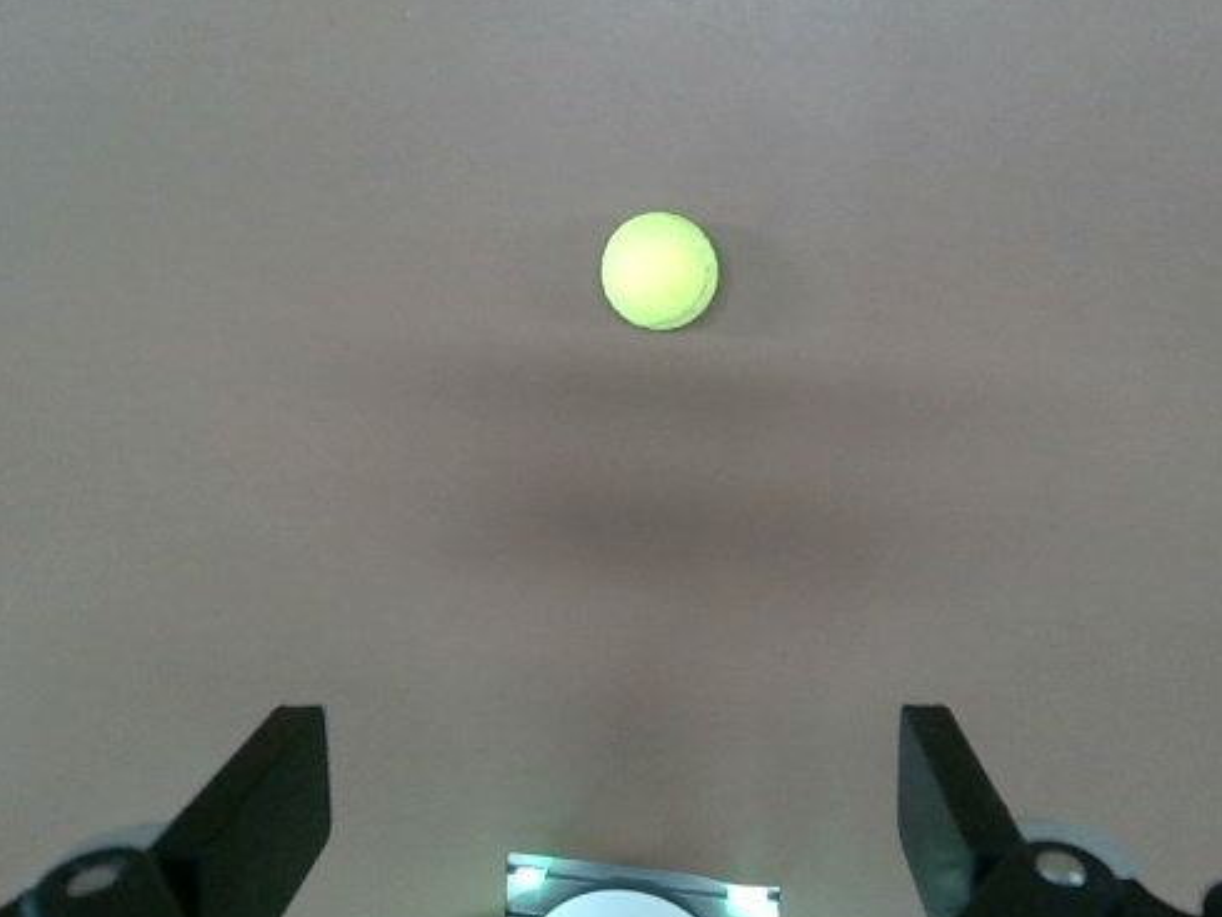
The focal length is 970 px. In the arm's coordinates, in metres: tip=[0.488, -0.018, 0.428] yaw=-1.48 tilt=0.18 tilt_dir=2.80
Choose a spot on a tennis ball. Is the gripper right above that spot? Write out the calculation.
Tennis ball: at (663, 273)
Where the gripper would land: (712, 290)
Offset right in the image ≈ -0.026 m
Offset up in the image ≈ 0.012 m
Image right, in the arm's axes = (cos(yaw), sin(yaw)) = (cos(-1.48), sin(-1.48)) = (0.091, -0.996)
Image up, in the arm's axes = (-sin(yaw), cos(yaw)) = (0.996, 0.091)
Move = offset right × image right + offset up × image up = -0.026 × (0.091, -0.996) + 0.012 × (0.996, 0.091) = (0.010, 0.027) m
New position = tip + move = (0.488, -0.018) + (0.010, 0.027) = (0.498, 0.009) m
Distance to move = √(0.010² + 0.027²) = 0.029 m
Lined up (within 0.02 m)? 0.029 ≥ 0.02, so no
